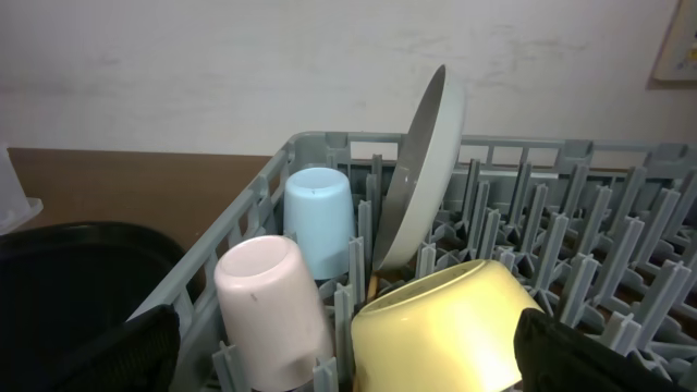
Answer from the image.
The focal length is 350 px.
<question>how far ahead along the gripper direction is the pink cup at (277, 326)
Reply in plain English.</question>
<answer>Along where the gripper points, the separation between its tips and the pink cup at (277, 326) is 9.2 centimeters.</answer>
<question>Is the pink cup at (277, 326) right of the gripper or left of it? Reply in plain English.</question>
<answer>With the gripper as reference, the pink cup at (277, 326) sits to the left.</answer>
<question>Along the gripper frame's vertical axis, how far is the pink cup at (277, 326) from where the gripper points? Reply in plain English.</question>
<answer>The up/down move of the end effector in its own frame that lines it up with the pink cup at (277, 326) is 9.3 centimeters down.</answer>
